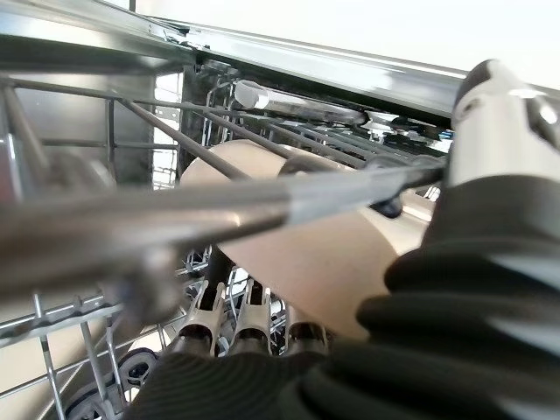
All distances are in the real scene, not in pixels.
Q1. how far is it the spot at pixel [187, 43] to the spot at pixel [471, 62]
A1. 0.285 metres

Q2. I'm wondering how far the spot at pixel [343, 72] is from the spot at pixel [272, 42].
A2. 0.076 metres

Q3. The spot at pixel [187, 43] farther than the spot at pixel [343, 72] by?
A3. 0.117 metres

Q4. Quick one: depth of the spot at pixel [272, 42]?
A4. 0.228 metres

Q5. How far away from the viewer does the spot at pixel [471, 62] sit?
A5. 0.141 metres

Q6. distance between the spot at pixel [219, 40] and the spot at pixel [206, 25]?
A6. 0.024 metres

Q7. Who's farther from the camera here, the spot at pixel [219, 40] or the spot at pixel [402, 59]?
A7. the spot at pixel [219, 40]

